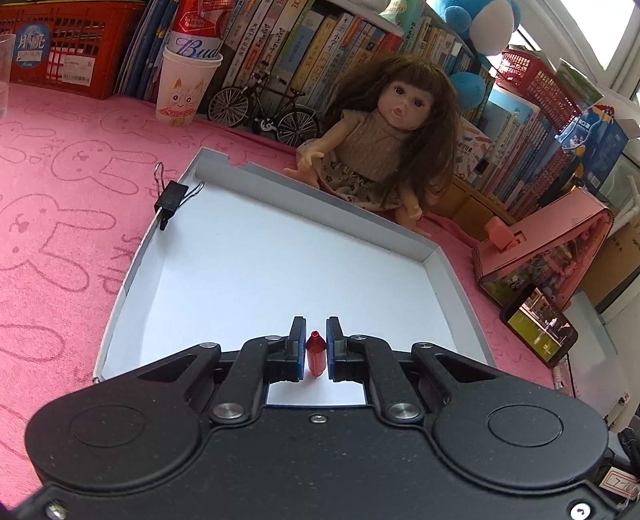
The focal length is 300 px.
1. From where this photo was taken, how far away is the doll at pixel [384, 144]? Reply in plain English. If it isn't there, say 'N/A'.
The camera depth at the doll at pixel [384, 144] is 14.5 inches.
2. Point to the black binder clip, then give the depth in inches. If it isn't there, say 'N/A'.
[173, 198], 7.3 inches
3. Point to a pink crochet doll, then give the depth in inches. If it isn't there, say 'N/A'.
N/A
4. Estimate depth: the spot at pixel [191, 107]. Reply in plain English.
The spot at pixel [191, 107] is at a depth of 12.7 inches.
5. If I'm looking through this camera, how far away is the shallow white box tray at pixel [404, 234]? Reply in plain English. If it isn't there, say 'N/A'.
The picture puts the shallow white box tray at pixel [404, 234] at a depth of 13.6 inches.
